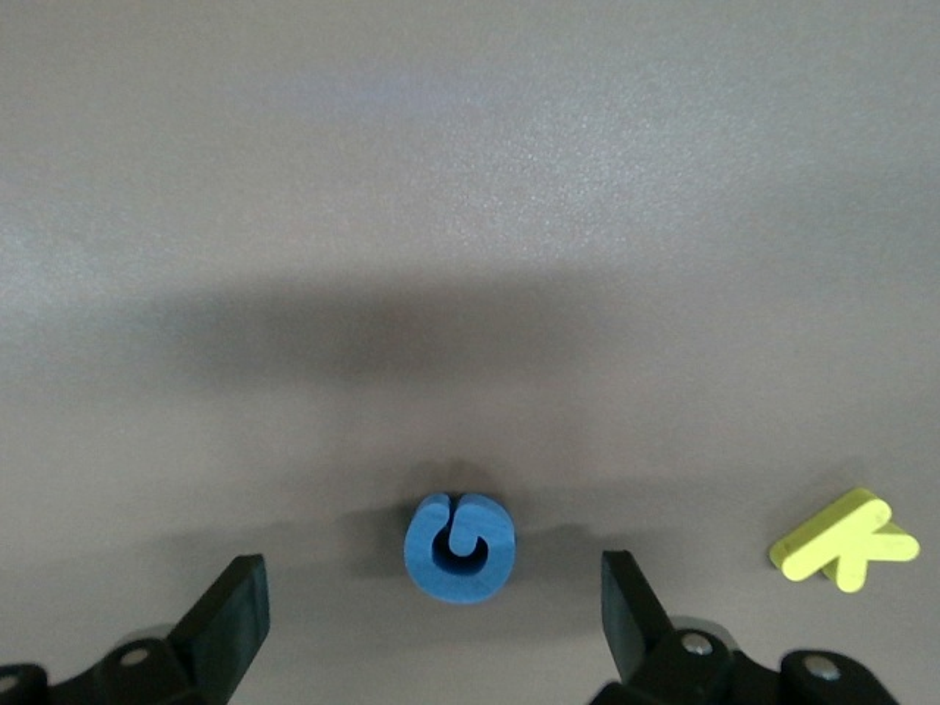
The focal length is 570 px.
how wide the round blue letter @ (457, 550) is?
3.1 cm
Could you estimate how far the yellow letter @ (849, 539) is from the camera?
15.4 cm
